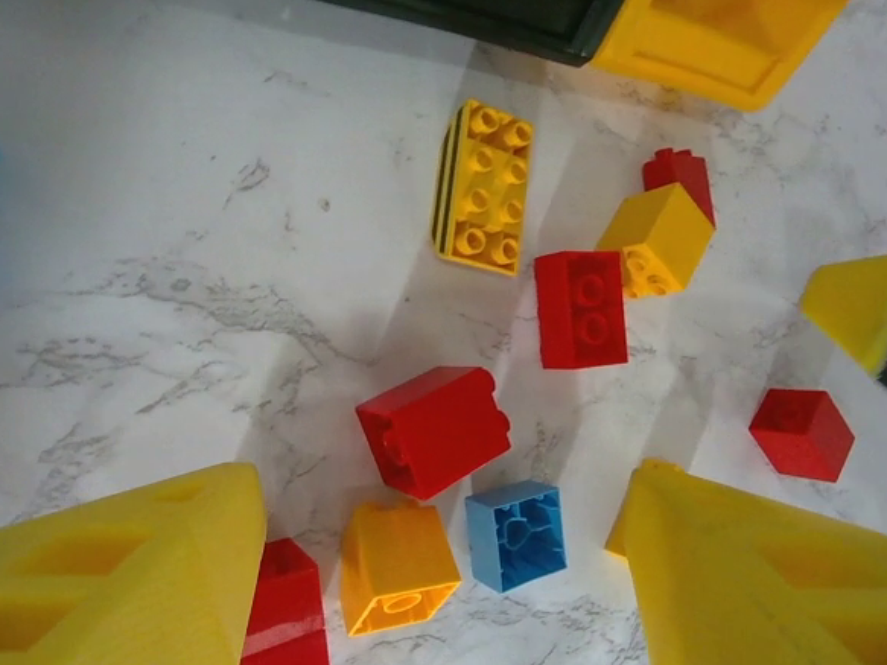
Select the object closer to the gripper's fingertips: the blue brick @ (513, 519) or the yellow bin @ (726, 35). The blue brick.
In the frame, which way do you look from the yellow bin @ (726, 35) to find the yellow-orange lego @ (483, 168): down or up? Down.
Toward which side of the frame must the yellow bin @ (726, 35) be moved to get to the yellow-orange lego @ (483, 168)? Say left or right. Left.
